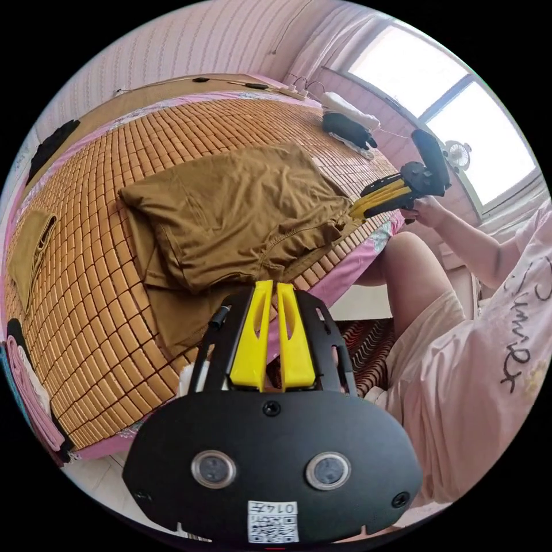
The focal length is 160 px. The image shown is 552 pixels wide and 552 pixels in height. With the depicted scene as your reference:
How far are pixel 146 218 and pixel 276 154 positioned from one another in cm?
33.0

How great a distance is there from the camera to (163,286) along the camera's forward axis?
19.9 cm

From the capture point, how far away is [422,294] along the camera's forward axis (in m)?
0.302

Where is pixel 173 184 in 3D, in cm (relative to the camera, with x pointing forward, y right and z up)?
(24.2, -20.4, 18.6)

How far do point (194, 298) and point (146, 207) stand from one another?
17.6cm

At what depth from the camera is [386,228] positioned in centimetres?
44.6

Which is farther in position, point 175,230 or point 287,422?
point 175,230

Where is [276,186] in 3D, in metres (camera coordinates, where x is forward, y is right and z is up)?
(0.315, -0.006, 0.204)

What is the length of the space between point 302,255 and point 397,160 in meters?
1.652

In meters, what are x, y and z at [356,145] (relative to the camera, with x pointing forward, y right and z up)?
(0.559, 0.371, 0.650)

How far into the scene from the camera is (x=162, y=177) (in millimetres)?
236

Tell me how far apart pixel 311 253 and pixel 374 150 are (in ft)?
3.342

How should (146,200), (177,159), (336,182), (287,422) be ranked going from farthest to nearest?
(336,182)
(177,159)
(146,200)
(287,422)

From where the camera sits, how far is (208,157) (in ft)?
0.878

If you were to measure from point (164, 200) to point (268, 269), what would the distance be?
0.222 meters

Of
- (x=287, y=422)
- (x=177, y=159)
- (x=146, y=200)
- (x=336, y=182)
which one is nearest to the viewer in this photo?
(x=287, y=422)

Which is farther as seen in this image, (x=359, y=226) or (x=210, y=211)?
(x=359, y=226)

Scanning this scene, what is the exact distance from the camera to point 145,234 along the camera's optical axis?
0.204 m

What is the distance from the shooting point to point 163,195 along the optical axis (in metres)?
0.225

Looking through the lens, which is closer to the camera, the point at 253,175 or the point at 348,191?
the point at 253,175

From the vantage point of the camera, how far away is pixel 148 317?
183 millimetres

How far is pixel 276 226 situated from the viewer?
0.290 m

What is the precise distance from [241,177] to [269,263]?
201mm
